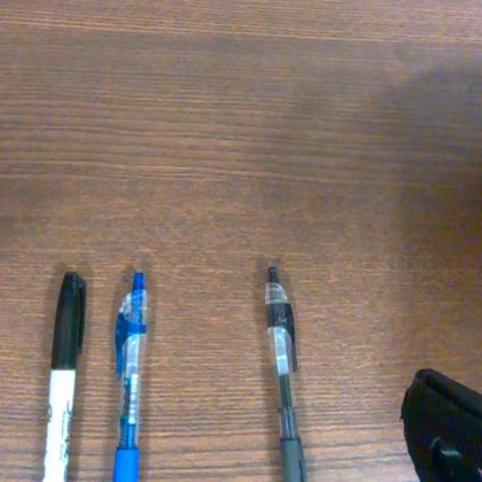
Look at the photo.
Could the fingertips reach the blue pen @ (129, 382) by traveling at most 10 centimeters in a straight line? Nope
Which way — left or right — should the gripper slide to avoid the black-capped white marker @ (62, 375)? Right
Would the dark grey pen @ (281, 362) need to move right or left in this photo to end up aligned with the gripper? Left
